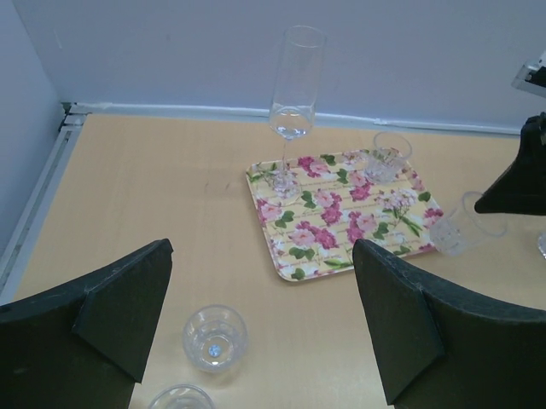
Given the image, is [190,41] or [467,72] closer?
[190,41]

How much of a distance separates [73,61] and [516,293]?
2.615 feet

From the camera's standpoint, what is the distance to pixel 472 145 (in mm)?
678

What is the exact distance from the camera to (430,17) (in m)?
0.54

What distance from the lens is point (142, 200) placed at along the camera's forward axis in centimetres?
49.8

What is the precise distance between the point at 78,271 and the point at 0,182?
0.18 meters

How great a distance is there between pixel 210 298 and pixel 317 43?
1.062 ft

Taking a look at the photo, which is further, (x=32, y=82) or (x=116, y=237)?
(x=32, y=82)

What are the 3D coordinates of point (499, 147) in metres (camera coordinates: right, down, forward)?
(0.465, -0.127, 0.686)

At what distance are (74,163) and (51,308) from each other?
0.53m

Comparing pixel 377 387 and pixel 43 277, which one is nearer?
pixel 377 387

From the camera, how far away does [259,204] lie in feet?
1.69

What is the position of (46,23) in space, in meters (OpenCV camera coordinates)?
(-0.355, -0.288, 0.513)

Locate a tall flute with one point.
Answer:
(292, 101)

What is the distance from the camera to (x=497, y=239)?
0.54 meters

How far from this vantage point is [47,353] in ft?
0.23

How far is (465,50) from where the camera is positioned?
23.07 inches

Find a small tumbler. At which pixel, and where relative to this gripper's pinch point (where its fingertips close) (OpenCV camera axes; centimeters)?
(387, 157), offset (20.7, -10.9, 44.6)

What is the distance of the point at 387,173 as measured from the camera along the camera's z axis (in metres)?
0.58
